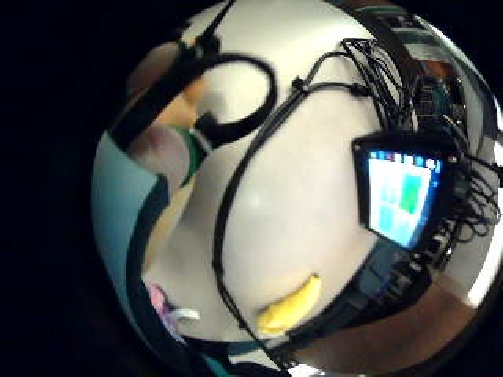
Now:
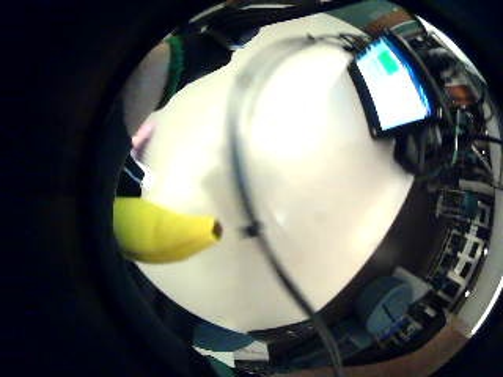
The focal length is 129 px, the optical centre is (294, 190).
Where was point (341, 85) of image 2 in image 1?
[339, 176]
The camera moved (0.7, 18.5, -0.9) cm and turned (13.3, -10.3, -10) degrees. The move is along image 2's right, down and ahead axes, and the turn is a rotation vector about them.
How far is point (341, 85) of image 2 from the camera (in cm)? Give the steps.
Same point in image 1: (339, 176)
Lens distortion: too large to triangulate
Depth by eye ≈ 14.2 cm
